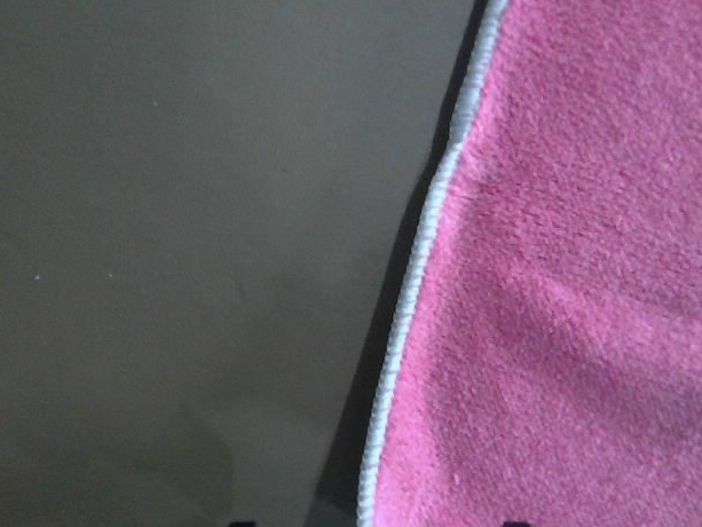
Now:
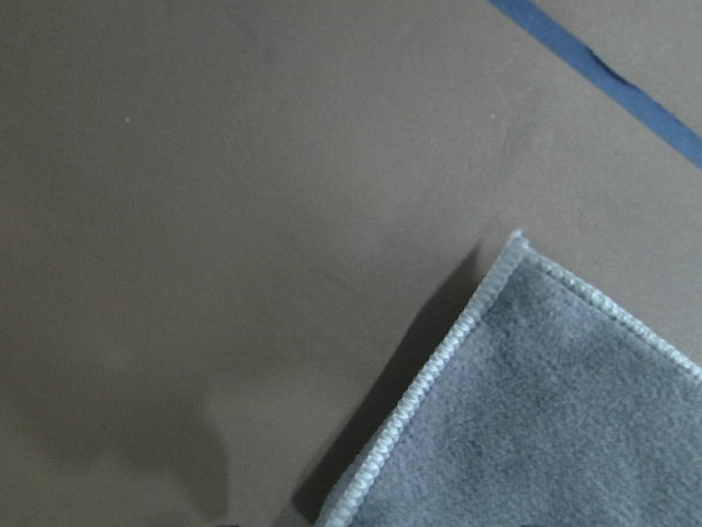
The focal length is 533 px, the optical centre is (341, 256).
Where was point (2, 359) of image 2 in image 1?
[171, 128]
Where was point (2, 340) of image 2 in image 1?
[165, 110]
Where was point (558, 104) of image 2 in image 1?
out of view
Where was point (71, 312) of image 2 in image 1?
[218, 67]
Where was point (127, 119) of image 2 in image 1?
out of view
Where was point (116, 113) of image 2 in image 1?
out of view
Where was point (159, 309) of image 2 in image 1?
[298, 44]
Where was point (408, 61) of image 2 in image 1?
out of view
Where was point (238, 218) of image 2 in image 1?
out of view
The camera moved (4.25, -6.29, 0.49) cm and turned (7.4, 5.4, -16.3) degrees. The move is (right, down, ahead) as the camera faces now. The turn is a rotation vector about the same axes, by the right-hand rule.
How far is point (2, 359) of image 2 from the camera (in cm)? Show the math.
Same point in image 1: (171, 128)
Lens distortion: small
Without the rotation = (171, 128) rotated by (-7.4, -5.4, 16.3) degrees = (154, 146)
Disparity in y = 146 - 359 = -213 px
Pixels from centre = 146 - 256 = -110 px
Depth = (focal length * move down - pixels from centre * move ahead) / disparity = (533 * (-6.29) - (-110) * 0.49) / (-213) = (-3352.57 - (-53.9)) / (-213) = -3298.67 / (-213) = 15.5 cm
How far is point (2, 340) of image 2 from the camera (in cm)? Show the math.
Same point in image 1: (165, 110)
Lens distortion: small
Without the rotation = (165, 110) rotated by (-7.4, -5.4, 16.3) degrees = (154, 128)
Disparity in y = 128 - 340 = -212 px
Pixels from centre = 128 - 256 = -128 px
Depth = (focal length * move down - pixels from centre * move ahead) / disparity = (533 * (-6.29) - (-128) * 0.49) / (-212) = (-3352.57 - (-62.72)) / (-212) = -3289.85 / (-212) = 15.5 cm
